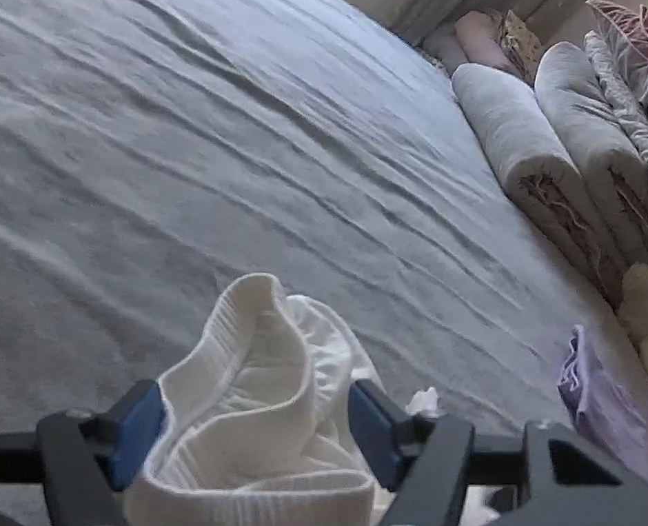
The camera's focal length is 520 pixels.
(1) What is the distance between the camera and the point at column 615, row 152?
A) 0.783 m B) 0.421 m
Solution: A) 0.783 m
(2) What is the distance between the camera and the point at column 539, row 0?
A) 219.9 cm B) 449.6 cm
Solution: A) 219.9 cm
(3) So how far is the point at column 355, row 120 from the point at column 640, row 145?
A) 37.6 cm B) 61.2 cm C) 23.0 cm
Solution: B) 61.2 cm
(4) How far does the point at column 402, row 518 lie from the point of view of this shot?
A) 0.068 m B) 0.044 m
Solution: A) 0.068 m
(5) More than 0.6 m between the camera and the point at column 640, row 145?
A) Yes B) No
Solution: A) Yes
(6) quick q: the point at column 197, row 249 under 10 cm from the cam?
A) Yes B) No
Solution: B) No
